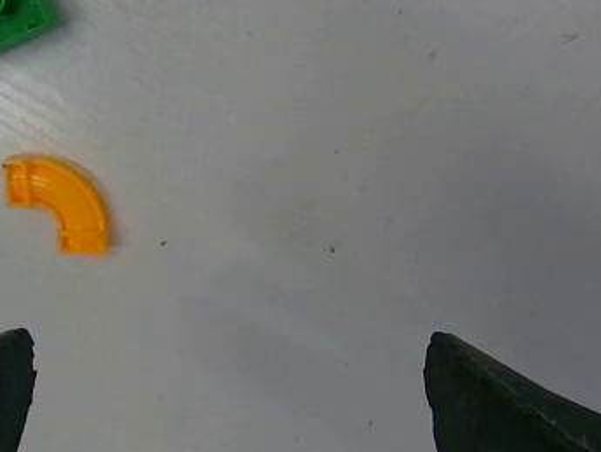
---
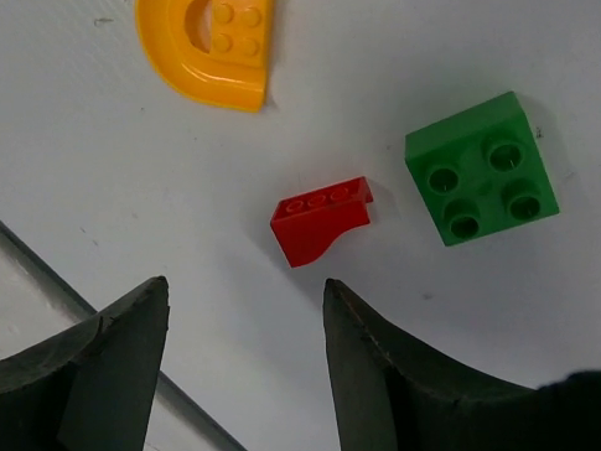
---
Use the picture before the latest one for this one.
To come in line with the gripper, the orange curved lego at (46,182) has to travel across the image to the right.
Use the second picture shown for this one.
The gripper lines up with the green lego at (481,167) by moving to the right.
